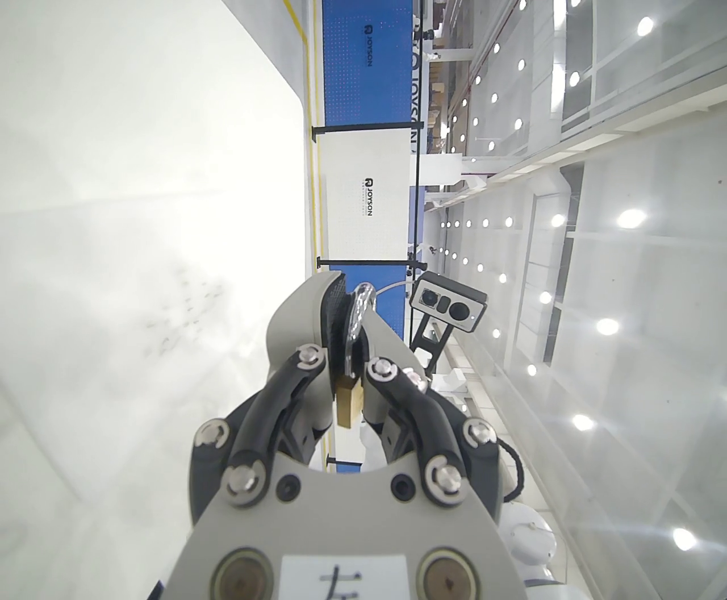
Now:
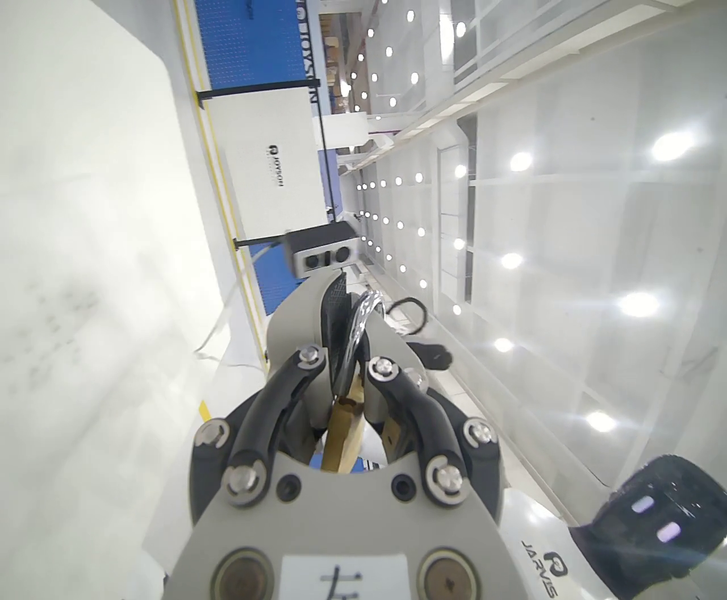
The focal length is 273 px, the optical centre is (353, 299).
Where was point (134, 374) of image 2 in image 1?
[231, 360]
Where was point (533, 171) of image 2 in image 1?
[645, 231]
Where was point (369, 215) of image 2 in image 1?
[448, 253]
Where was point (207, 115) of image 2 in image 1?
[317, 148]
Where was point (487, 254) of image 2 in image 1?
[577, 315]
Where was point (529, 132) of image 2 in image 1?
[644, 188]
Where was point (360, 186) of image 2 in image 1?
[444, 224]
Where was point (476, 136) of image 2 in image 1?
[581, 186]
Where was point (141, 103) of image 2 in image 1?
[281, 135]
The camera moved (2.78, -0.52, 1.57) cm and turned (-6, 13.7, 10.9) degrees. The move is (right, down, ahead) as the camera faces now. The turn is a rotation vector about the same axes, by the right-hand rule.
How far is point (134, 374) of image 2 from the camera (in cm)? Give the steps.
Same point in image 1: (231, 360)
Lens distortion: too large to triangulate
Estimated depth ≈ 31.8 cm
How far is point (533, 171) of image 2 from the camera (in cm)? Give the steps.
Same point in image 1: (645, 231)
Lens distortion: too large to triangulate
Estimated depth ≈ 647.2 cm
